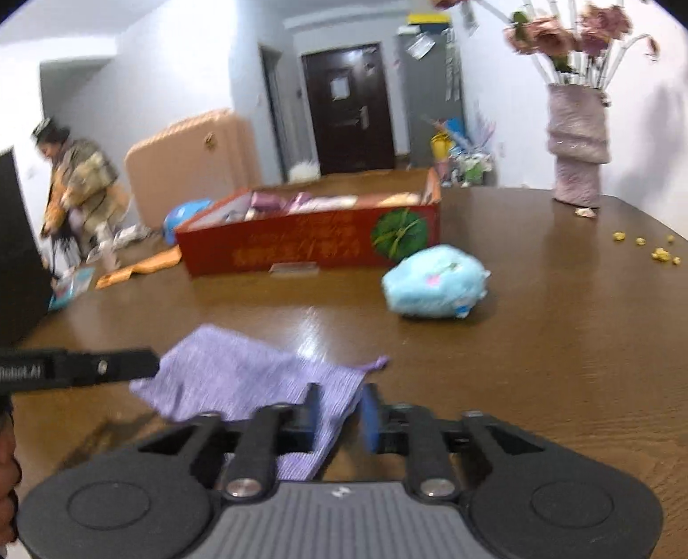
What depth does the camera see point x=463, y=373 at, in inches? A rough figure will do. about 8 inches
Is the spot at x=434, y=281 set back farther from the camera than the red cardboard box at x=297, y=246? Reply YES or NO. NO
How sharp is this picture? It is rather soft and slightly blurry, with fine details hard to make out.
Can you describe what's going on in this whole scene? A gripper reaches over a shiny brown table holding a crumpled purple cloth, a puffy light blue item and an open red box of assorted things. A vase of pinkish flowers stands on the right, and someone in a patterned top is on the left. Behind them are white walls and a dark door.
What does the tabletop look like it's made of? It seems to be made of brown wood with a glossy finish.
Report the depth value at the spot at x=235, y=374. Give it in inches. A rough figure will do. about 8 inches
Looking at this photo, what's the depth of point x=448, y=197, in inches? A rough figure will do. about 23 inches
